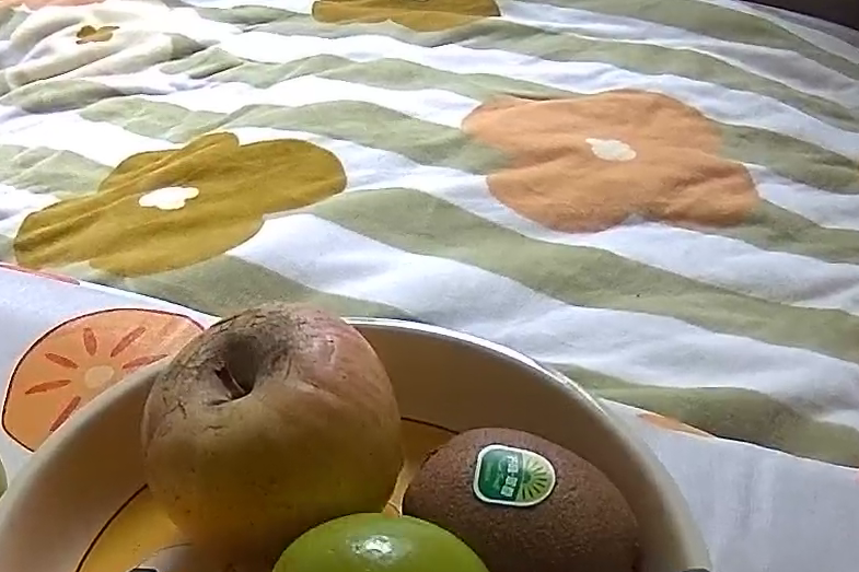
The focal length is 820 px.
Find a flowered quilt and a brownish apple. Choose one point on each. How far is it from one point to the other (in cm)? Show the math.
Flowered quilt: at (403, 152), depth ≈ 74.3 cm
Brownish apple: at (273, 425), depth ≈ 19.5 cm
Difference in the image plane ≈ 22.8 cm
Depth difference = 74.3 - 19.5 = 54.8 cm
Total distance = √(difference in the image plane² + depth difference²) = √(22.8² + 54.8²) = 59.4 cm
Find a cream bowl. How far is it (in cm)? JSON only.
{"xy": [665, 480], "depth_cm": 21.8}
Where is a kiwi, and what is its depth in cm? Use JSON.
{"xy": [522, 511], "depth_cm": 20.5}
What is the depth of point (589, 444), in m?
0.236
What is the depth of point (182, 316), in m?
0.333
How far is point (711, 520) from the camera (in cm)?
25.1
